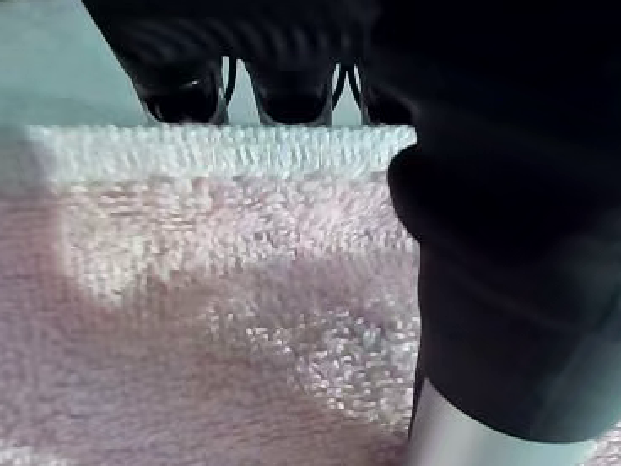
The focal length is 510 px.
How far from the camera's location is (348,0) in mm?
74

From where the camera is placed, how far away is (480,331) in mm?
75

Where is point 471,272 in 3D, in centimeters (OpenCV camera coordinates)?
(2.2, 0.5, 6.7)

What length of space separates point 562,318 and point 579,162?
0.081 ft

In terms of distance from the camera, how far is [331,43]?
0.08 meters

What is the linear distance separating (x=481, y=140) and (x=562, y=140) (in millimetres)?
11

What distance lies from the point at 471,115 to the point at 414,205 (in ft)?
0.06

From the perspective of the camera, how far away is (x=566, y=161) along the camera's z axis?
0.166 feet

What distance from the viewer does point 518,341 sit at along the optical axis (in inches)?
2.81

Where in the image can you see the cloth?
[110,390]

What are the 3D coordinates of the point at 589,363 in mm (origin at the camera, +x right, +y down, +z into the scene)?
(42, 20, 70)

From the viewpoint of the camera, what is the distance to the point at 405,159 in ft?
0.24

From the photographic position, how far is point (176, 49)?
110mm

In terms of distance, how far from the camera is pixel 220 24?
94 millimetres
